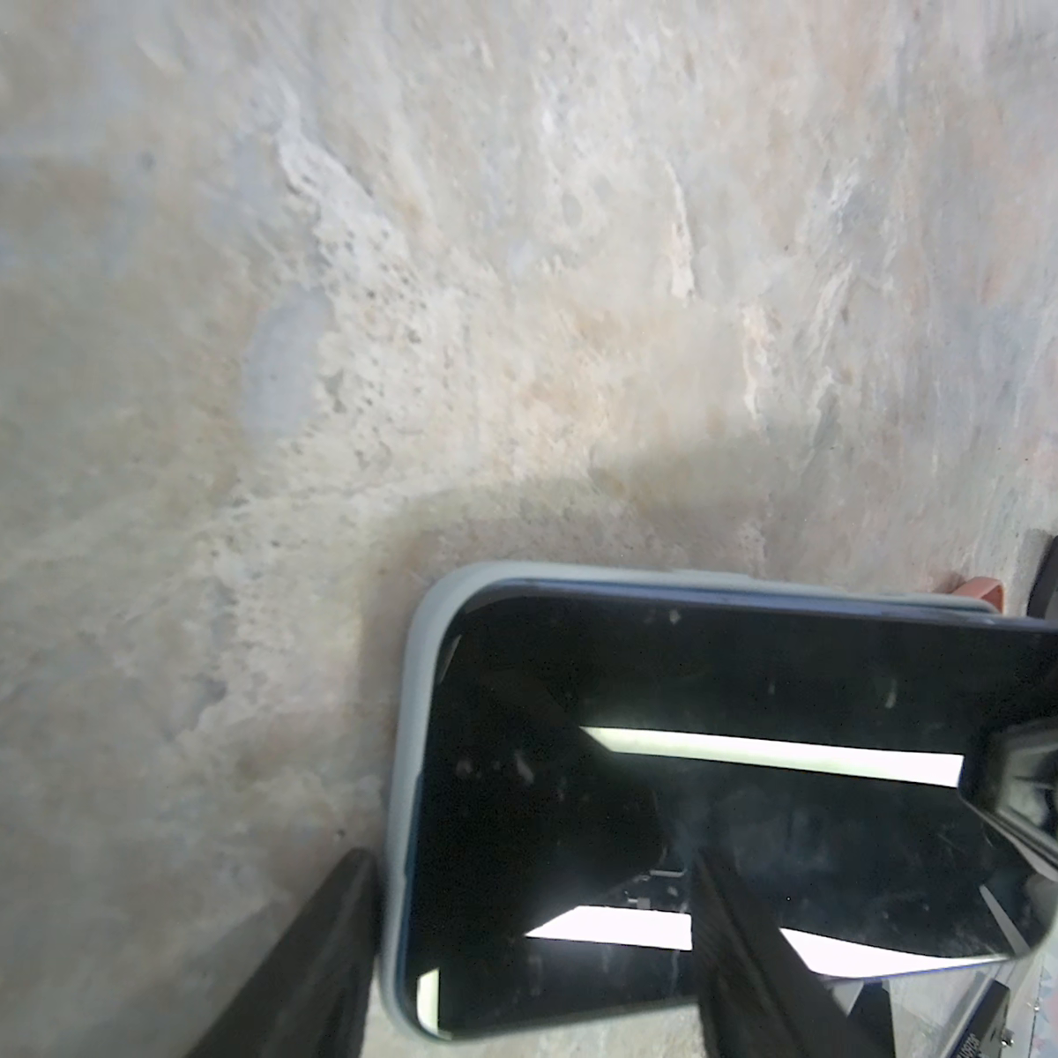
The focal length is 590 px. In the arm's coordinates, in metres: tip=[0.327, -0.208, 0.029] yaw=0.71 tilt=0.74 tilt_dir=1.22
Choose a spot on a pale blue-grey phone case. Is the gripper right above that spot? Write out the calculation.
Pale blue-grey phone case: at (415, 733)
Where the gripper would land: (508, 866)
Gap right in the image ≈ -0.013 m
Gap up in the image ≈ 0.023 m
Image right, in the arm's axes = (cos(yaw), sin(yaw)) = (cos(0.71), sin(0.71)) = (0.758, 0.652)
Image up, in the arm's axes = (-sin(yaw), cos(yaw)) = (-0.652, 0.758)
Move = gap right * image right + gap up * image up = -0.013 * (0.758, 0.652) + 0.023 * (-0.652, 0.758) = (-0.025, 0.009) m
New position = tip + move = (0.327, -0.208) + (-0.025, 0.009) = (0.302, -0.199) m
Distance to move = sqrt((-0.025)^2 + 0.009^2) = 0.027 m
Lined up (within 0.02 m)? 0.027 >= 0.02, so no
